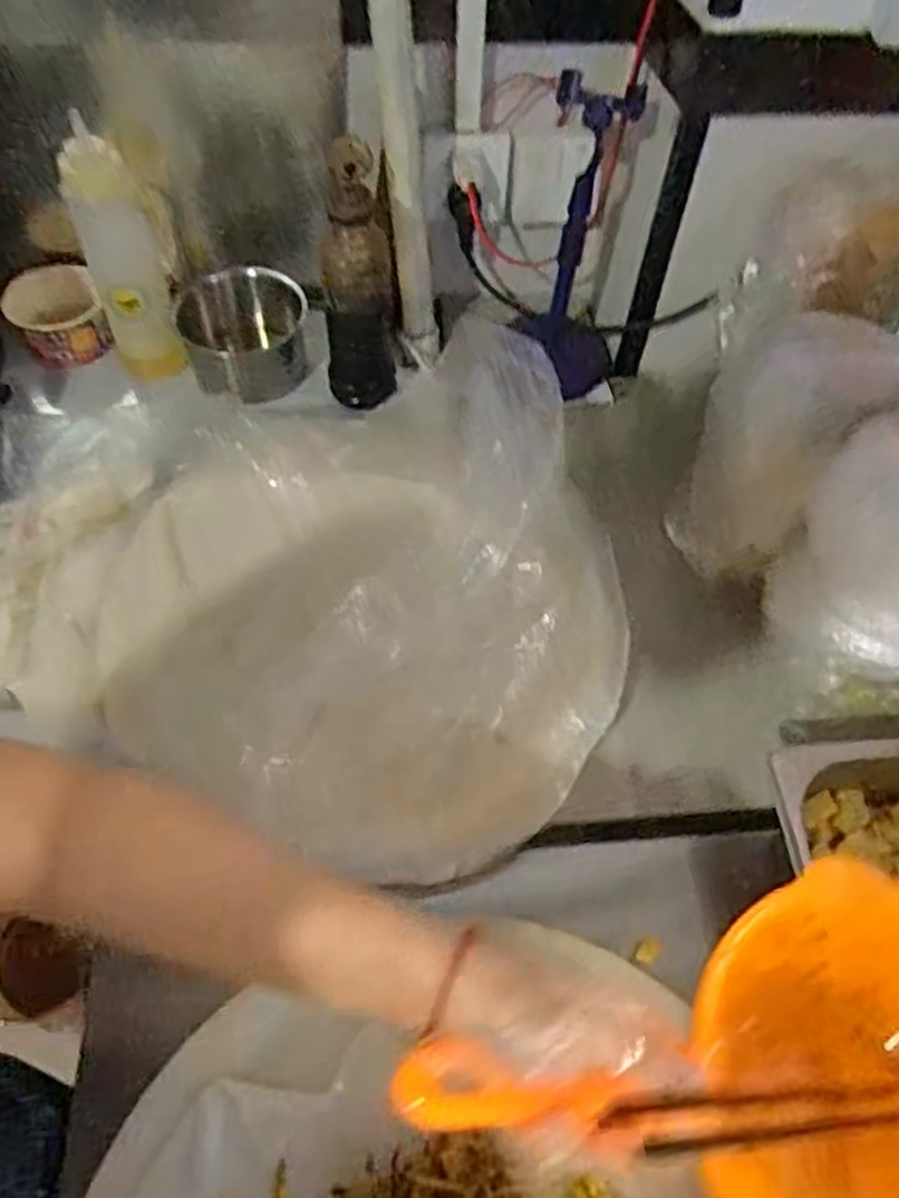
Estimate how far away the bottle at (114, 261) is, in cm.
79.9
